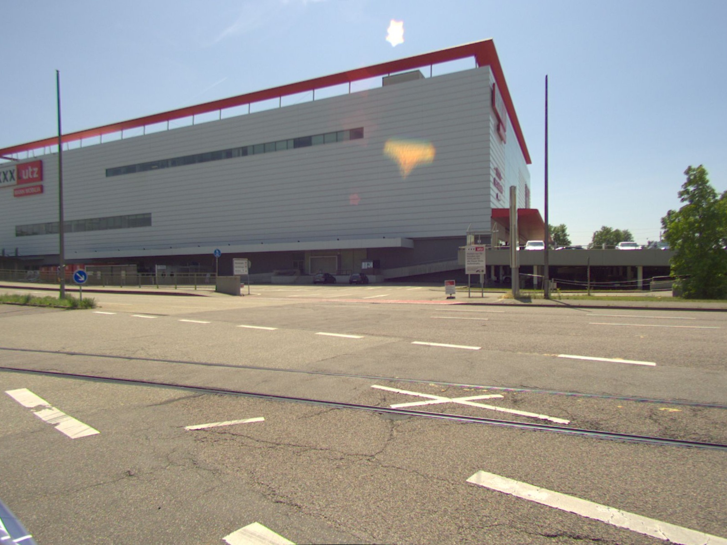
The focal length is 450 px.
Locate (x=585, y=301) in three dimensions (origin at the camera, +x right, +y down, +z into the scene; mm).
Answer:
(9638, 1242, 20106)

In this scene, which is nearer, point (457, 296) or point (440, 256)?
point (457, 296)

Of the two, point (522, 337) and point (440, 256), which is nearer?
point (522, 337)

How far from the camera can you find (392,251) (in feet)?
214

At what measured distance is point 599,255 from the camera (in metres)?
37.8

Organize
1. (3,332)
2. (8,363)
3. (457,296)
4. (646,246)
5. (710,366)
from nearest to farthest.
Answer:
(710,366), (8,363), (3,332), (457,296), (646,246)

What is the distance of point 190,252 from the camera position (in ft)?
241

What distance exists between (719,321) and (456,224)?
161 feet

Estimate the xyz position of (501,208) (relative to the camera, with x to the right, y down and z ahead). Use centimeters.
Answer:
(1759, -798, 5848)

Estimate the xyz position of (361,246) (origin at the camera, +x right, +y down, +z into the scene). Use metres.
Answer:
(-0.34, -3.43, 60.98)

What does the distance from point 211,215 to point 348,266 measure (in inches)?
1082

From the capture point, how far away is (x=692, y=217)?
2279cm

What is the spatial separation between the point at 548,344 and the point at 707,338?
329 cm

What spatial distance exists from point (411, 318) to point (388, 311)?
2506 millimetres

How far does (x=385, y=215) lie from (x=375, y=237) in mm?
3527

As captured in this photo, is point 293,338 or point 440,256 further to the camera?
point 440,256

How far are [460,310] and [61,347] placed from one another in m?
12.5

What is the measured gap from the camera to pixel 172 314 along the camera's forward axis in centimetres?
1645

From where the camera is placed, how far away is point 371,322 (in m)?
12.7

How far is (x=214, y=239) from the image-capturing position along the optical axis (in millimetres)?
77646

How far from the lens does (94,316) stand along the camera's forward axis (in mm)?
16087

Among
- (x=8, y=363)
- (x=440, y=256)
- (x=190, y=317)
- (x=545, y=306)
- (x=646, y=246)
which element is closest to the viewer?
(x=8, y=363)

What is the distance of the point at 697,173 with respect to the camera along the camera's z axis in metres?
23.3
